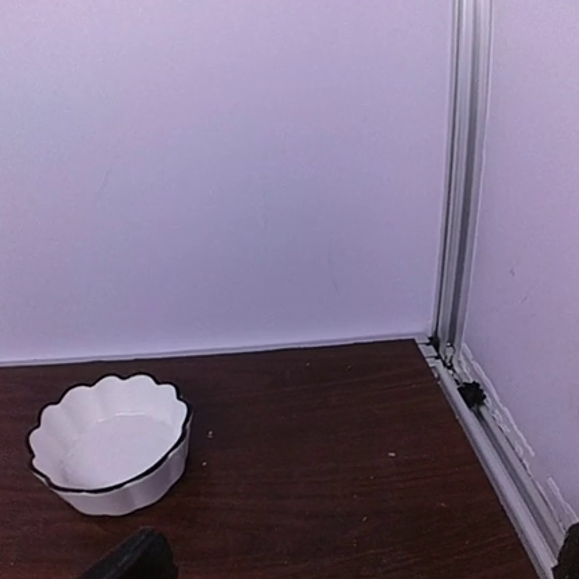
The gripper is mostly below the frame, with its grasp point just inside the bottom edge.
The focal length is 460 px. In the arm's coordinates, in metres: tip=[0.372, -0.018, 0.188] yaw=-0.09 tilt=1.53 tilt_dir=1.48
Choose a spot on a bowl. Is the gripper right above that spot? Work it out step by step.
Bowl: at (109, 446)
Going straight down, the gripper lands: below the image
Gap right in the image ≈ -0.214 m
Gap up in the image ≈ 0.194 m
Image right, in the arm's axes = (cos(yaw), sin(yaw)) = (cos(-0.09), sin(-0.09)) = (0.996, -0.090)
Image up, in the arm's axes = (-sin(yaw), cos(yaw)) = (0.090, 0.996)
Move = gap right × image right + gap up × image up = -0.214 × (0.996, -0.090) + 0.194 × (0.090, 0.996) = (-0.196, 0.212) m
New position = tip + move = (0.372, -0.018) + (-0.196, 0.212) = (0.176, 0.194) m
Length of the move = √((-0.196)² + 0.212²) = 0.289 m
Lined up (within 0.02 m)? 0.289 ≥ 0.02, so no
